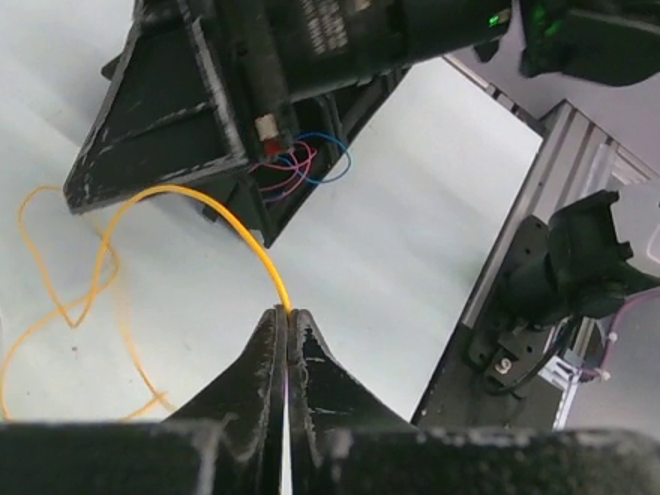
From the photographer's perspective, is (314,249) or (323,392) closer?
(323,392)

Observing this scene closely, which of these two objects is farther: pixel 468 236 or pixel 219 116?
pixel 468 236

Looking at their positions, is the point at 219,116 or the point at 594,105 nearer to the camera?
the point at 219,116

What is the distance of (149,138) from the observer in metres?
0.232

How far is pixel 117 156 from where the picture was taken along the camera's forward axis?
0.767 feet

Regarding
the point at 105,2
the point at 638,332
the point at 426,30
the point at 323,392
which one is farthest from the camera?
the point at 638,332

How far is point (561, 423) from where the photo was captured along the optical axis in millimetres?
553

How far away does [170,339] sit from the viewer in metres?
0.440

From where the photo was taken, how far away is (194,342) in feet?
1.465

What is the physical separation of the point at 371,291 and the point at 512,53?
405mm

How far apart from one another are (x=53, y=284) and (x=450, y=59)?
56.1 cm

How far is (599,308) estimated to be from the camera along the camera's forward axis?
0.493m

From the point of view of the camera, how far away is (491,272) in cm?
59.6

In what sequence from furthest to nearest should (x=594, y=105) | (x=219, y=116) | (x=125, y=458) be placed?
1. (x=594, y=105)
2. (x=219, y=116)
3. (x=125, y=458)

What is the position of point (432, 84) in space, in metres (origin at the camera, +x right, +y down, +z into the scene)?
(0.118, -0.190, 0.687)

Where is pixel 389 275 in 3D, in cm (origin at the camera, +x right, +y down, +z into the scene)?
(5.4, 2.5, 54.8)

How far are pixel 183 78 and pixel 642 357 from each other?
0.590 metres

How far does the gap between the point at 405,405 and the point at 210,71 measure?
1.191 ft

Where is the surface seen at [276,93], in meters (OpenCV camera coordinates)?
(-0.022, -0.063, 0.239)

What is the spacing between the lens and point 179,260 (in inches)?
18.52

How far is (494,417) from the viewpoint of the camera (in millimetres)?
526

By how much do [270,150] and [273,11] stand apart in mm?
58
